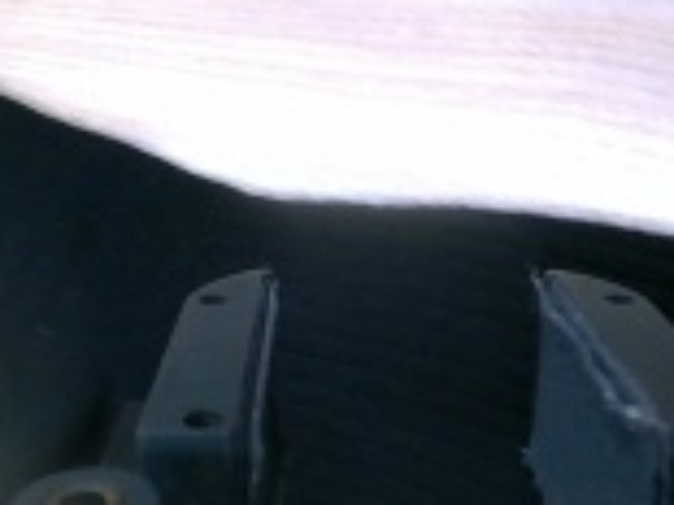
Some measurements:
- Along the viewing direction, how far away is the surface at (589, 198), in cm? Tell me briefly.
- The surface at (589, 198) lies at roughly 13.5 centimeters from the camera.
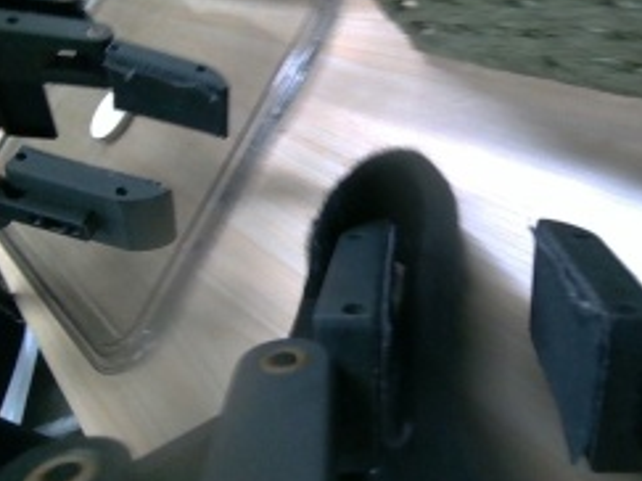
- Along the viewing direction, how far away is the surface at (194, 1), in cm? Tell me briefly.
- The surface at (194, 1) lies at roughly 34.8 centimeters from the camera.
